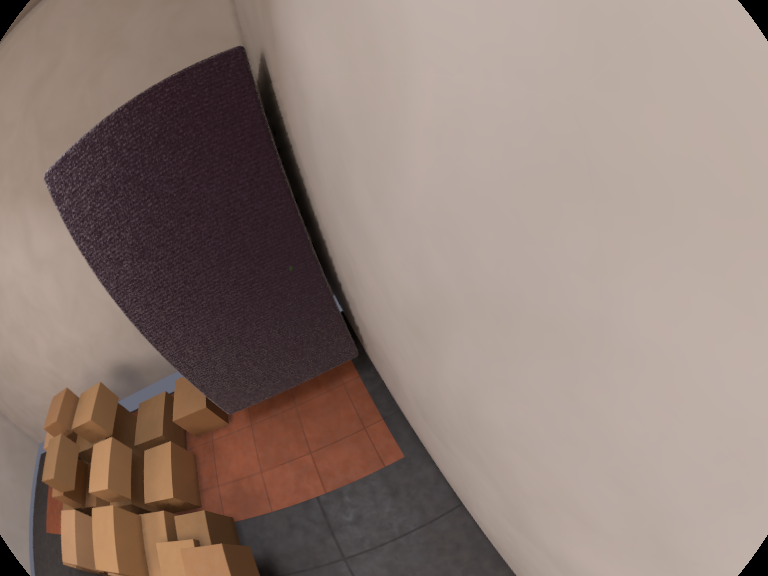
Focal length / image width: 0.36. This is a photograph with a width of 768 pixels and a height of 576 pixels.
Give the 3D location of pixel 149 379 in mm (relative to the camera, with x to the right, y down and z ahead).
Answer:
(-1940, 757, 1603)

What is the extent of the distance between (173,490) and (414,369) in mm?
1400

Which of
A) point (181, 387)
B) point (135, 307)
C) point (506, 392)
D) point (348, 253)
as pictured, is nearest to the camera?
point (506, 392)

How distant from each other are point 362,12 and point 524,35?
14.6 centimetres

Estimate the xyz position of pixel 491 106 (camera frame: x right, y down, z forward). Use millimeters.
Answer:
(50, -84, 101)

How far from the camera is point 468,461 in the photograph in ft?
1.468

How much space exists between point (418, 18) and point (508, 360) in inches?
9.26

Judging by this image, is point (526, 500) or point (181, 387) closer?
point (526, 500)

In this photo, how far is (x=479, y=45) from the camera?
0.084 m

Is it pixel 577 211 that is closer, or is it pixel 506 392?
pixel 577 211

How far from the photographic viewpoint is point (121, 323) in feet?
4.269

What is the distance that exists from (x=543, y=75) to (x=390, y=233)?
24.8 centimetres

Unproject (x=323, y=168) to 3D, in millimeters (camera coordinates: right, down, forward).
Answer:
(-115, -228, 483)

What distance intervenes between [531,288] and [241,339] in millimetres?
1110

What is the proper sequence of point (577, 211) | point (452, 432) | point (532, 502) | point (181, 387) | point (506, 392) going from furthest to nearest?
point (181, 387) → point (452, 432) → point (532, 502) → point (506, 392) → point (577, 211)

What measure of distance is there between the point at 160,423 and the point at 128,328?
2.477ft

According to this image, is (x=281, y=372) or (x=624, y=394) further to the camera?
(x=281, y=372)

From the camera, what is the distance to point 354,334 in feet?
5.568

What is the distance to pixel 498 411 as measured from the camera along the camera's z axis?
239 mm

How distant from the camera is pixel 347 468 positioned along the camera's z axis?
1063mm

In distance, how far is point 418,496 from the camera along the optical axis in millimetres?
915

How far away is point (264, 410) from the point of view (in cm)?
136.6

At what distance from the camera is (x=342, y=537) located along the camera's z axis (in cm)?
80.9
